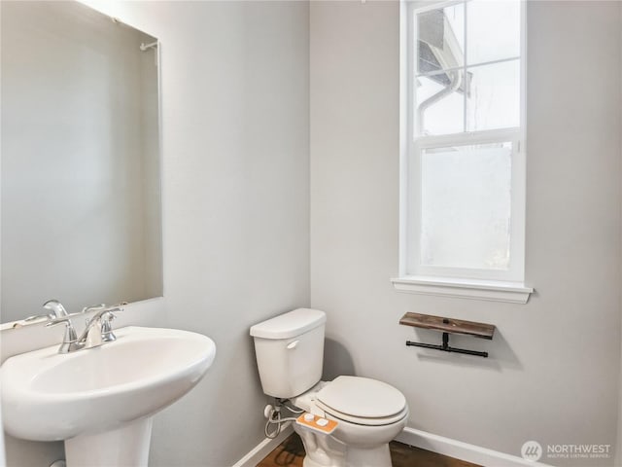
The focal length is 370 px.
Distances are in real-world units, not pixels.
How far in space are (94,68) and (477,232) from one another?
5.86 ft

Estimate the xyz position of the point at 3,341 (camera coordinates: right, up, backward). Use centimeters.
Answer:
(-79, -28, -95)

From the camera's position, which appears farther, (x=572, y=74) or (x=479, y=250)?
(x=479, y=250)

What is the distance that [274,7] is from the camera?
1.91 m

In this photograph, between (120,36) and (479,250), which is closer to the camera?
(120,36)

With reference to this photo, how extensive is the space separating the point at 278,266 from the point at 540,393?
1373 mm

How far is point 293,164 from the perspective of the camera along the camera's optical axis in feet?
6.84

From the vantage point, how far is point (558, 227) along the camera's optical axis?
164 centimetres

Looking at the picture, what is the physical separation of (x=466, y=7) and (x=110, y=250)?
204 centimetres

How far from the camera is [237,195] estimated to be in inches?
66.7

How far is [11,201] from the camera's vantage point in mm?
965

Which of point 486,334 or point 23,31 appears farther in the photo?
point 486,334

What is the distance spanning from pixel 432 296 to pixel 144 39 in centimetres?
169

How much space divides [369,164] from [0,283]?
5.47 feet

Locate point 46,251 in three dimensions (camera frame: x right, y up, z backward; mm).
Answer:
(-743, -50, -1043)

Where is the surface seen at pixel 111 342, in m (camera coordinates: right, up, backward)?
(-0.58, -0.32, -1.08)

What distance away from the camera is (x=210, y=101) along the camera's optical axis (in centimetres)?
155

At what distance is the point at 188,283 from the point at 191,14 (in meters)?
1.06

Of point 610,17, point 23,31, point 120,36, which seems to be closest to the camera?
point 23,31

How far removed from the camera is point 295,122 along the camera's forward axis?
6.90 feet

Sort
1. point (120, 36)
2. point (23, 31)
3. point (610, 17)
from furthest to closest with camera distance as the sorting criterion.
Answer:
1. point (610, 17)
2. point (120, 36)
3. point (23, 31)

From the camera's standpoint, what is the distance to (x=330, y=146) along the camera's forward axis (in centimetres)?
218

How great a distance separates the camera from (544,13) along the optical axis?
164 cm
